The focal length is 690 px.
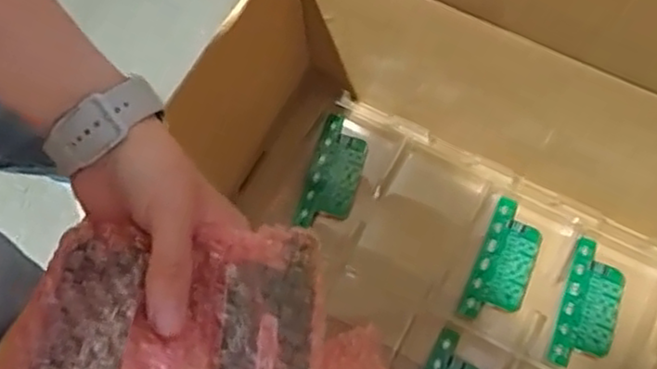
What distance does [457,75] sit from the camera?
0.66 meters

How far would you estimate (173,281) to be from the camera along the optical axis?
0.31 m

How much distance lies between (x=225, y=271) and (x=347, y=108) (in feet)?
1.58

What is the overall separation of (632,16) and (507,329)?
1.126 ft

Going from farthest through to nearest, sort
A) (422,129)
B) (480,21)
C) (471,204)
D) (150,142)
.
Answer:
(471,204)
(422,129)
(480,21)
(150,142)

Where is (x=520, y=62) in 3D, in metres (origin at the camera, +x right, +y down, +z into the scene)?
(0.163, -0.104, 0.588)

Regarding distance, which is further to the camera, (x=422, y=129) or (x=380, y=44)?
(x=422, y=129)

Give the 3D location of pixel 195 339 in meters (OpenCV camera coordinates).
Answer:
(-0.060, 0.070, 0.311)

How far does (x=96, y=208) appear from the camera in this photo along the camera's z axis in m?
0.35

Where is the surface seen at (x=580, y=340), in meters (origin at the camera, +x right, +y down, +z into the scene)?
(0.245, 0.152, 0.672)

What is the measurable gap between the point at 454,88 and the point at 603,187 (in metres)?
0.18

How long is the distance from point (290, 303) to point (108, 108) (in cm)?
12.8

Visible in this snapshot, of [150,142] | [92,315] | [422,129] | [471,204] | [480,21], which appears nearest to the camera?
[92,315]

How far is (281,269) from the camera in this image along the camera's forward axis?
1.112ft

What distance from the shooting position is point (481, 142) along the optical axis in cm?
74.2

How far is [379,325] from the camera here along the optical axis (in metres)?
0.69

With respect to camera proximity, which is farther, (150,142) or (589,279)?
(589,279)

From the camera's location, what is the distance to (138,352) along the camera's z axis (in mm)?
300

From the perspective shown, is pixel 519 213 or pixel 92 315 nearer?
pixel 92 315

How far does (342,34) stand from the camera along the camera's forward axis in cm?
69.2

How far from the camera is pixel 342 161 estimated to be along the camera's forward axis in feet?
2.50

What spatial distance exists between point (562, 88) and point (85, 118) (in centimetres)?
41.1

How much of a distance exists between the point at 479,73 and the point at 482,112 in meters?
0.07
